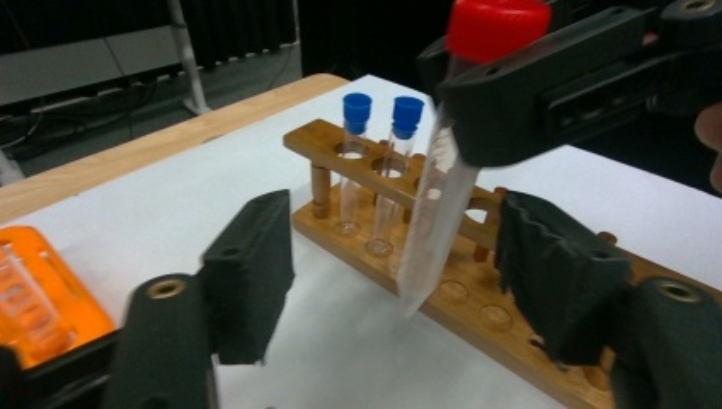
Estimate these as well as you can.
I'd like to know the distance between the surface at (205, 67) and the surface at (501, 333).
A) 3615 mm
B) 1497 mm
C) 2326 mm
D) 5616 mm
C
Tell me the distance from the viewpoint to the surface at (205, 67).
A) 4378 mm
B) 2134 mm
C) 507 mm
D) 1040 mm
B
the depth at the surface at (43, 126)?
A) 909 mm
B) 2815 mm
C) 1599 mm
C
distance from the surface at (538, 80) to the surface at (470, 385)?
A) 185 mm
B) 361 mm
A
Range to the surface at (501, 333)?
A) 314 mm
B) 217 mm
B
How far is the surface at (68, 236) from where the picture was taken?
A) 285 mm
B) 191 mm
A
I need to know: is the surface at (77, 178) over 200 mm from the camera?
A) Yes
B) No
A
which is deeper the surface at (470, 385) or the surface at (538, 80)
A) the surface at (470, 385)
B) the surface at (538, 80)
A
